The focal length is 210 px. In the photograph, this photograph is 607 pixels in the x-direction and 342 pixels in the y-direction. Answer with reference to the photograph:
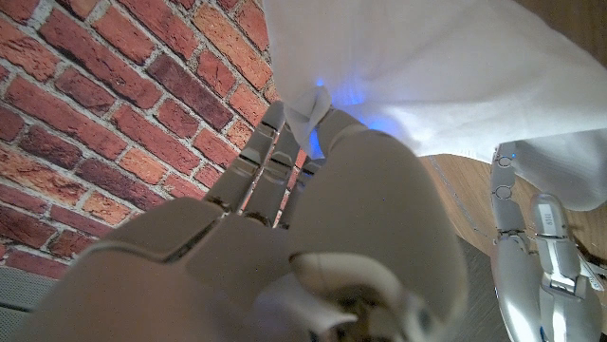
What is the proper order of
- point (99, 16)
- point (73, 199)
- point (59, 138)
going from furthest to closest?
point (73, 199)
point (59, 138)
point (99, 16)

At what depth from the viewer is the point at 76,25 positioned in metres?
0.382

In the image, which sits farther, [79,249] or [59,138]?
[79,249]

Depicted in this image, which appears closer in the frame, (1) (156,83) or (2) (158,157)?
(1) (156,83)

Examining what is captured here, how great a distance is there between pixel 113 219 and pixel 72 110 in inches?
9.76

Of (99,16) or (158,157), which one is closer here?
(99,16)

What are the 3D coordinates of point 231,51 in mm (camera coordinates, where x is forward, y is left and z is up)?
(480, 171, 265)

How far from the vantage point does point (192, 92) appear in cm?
48.2

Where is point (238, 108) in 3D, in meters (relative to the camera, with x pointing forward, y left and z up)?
(0.525, 0.170, 0.159)

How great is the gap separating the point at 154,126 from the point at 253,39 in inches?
11.56

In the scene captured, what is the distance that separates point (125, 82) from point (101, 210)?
298 mm

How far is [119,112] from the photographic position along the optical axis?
0.452 metres

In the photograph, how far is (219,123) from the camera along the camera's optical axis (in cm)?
52.3

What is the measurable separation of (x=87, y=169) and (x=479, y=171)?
0.786 m

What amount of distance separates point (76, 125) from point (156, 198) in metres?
0.204

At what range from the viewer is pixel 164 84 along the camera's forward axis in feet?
1.506

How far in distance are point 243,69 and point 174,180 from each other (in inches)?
12.17

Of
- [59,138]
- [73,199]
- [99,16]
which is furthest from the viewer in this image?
[73,199]

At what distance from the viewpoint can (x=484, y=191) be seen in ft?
1.254

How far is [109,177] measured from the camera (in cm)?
49.4

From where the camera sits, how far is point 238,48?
482 millimetres

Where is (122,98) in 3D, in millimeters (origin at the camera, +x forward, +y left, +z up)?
(444, 388, 155)

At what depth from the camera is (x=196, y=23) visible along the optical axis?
440 millimetres
